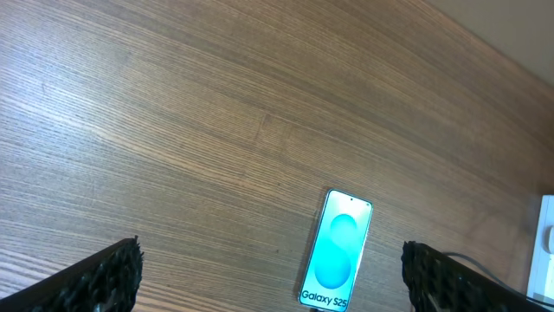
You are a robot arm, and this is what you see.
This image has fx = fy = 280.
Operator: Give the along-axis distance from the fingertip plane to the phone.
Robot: ~7.8 inches
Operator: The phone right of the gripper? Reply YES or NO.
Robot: YES
